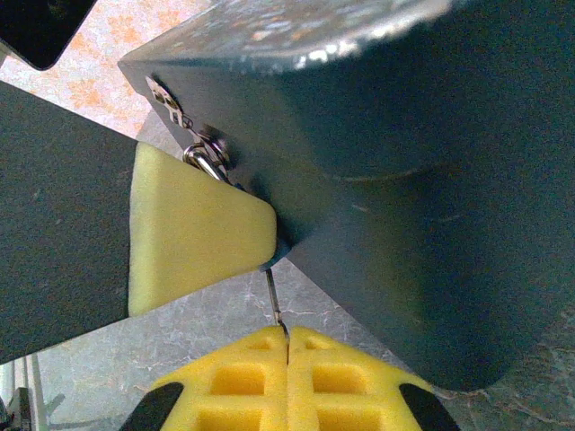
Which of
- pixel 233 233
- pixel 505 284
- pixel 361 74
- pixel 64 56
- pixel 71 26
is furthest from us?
pixel 64 56

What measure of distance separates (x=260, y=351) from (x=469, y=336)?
44mm

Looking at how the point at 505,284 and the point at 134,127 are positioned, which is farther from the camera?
the point at 134,127

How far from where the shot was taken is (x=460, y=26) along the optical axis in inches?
1.29

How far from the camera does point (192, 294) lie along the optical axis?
25.8cm

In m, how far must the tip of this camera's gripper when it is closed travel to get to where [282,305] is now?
0.098

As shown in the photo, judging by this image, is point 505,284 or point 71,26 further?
point 71,26

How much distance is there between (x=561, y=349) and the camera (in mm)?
102

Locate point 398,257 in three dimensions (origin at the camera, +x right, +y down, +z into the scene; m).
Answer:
(0.018, 0.008, 0.060)

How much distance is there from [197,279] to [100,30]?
0.718 meters

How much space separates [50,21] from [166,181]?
8.4 cm

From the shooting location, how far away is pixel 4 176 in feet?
0.214

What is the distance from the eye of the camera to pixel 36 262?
0.065 meters

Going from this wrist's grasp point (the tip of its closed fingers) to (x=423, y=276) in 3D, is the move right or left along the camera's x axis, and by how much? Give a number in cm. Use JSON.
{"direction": "right", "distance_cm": 2.2}

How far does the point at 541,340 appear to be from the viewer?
0.107m

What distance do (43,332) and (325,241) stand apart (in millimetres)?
58

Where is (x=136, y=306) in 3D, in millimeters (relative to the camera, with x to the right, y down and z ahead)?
(-31, 19, 71)

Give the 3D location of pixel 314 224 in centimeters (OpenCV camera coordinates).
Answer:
(0.5, 0.3, 7.7)

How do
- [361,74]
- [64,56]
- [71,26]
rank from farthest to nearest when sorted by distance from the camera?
1. [64,56]
2. [71,26]
3. [361,74]

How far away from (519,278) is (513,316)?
0.012 meters

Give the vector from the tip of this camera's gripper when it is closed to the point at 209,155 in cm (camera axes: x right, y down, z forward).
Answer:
(-2.3, -5.1, 0.6)

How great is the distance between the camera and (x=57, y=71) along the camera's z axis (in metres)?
0.591

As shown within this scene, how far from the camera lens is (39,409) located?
0.375m

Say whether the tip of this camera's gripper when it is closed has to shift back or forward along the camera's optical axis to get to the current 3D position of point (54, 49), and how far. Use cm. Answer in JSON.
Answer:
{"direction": "forward", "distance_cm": 2.5}

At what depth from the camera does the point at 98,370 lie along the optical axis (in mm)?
314

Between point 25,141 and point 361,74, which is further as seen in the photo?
point 25,141

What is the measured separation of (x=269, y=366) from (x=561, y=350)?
0.296 feet
